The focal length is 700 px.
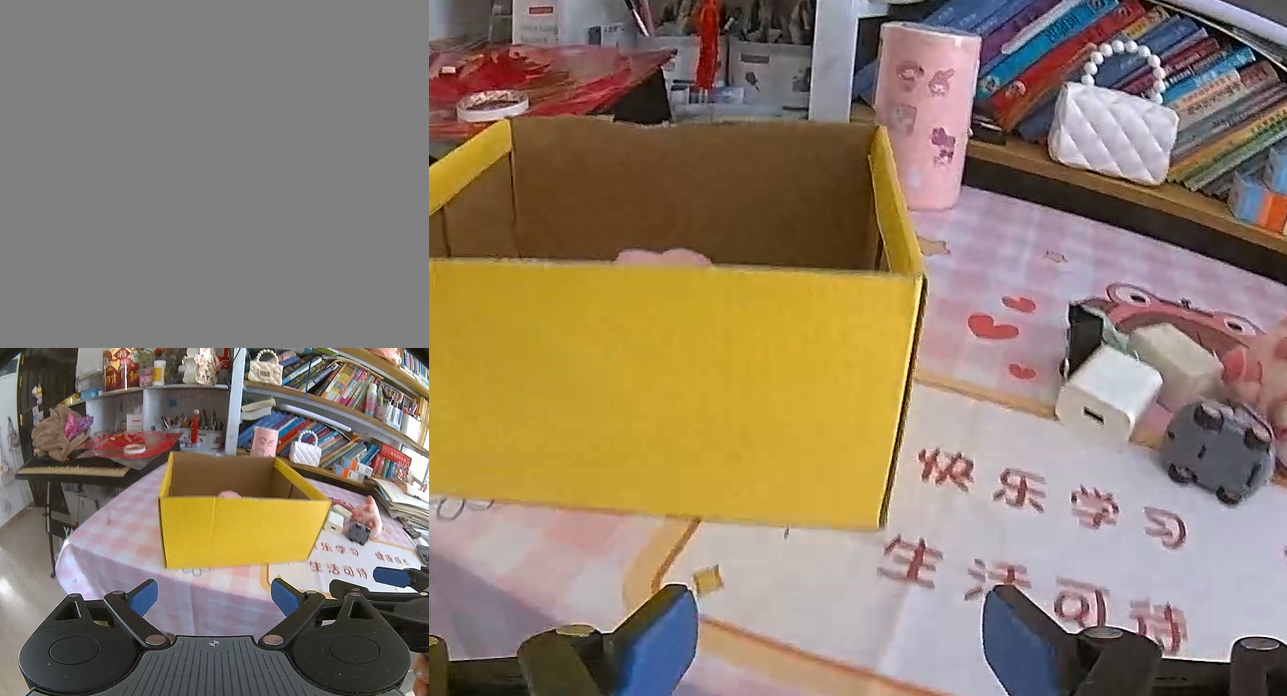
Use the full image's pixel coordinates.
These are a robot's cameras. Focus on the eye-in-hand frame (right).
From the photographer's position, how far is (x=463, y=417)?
0.26 meters

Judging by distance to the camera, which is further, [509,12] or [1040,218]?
[509,12]

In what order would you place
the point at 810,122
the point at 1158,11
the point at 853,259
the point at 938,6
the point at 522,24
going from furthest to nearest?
the point at 522,24 > the point at 938,6 > the point at 1158,11 > the point at 853,259 > the point at 810,122

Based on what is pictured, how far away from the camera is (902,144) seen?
619 mm

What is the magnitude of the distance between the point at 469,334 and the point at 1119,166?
2.094 ft

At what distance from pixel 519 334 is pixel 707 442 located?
8.4cm

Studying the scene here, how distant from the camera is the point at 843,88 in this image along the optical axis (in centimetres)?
73.9

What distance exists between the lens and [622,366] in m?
0.25

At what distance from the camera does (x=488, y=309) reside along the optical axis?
0.770 ft

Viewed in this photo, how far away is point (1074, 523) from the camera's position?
319mm

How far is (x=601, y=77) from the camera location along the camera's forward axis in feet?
2.46

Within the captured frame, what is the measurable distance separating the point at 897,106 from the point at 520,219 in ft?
1.09

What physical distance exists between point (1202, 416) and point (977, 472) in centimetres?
12.3

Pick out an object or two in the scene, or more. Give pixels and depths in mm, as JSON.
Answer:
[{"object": "black adapter", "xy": [1083, 329], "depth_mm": 409}, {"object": "grey toy car", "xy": [1220, 450], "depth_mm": 336}, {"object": "pink cup", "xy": [925, 112], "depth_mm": 598}, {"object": "white quilted purse", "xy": [1114, 131], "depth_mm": 672}, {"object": "open yellow cardboard box", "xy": [631, 378], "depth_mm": 253}, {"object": "bookshelf", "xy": [1245, 35], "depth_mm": 633}]

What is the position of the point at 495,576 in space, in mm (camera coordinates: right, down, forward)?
(-148, 90, 253)

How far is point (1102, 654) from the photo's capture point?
0.283ft

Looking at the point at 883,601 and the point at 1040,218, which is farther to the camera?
the point at 1040,218

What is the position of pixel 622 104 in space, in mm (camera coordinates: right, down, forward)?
(-260, -278, 740)
